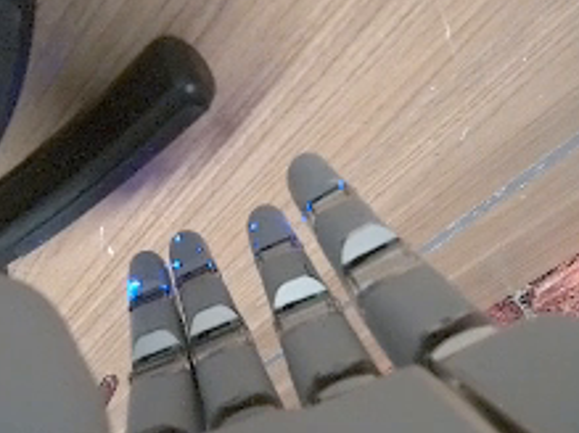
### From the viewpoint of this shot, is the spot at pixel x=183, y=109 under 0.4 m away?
Yes

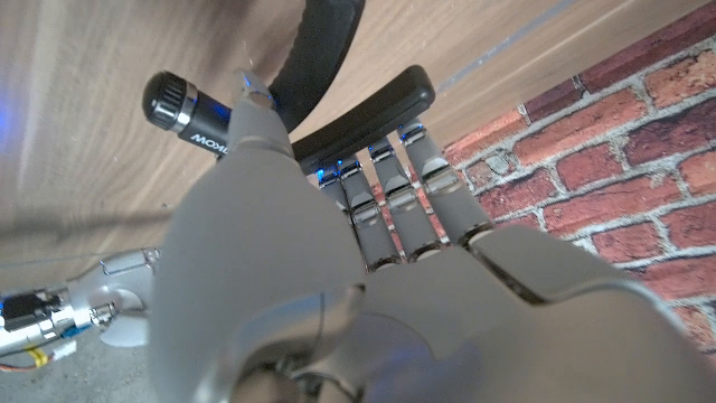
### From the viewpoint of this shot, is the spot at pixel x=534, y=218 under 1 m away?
Yes

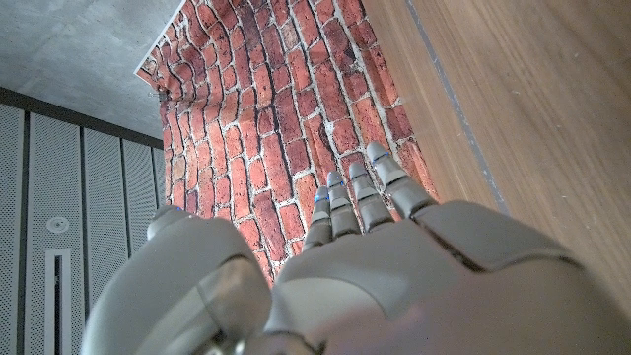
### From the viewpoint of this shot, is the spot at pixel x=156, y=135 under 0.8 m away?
No

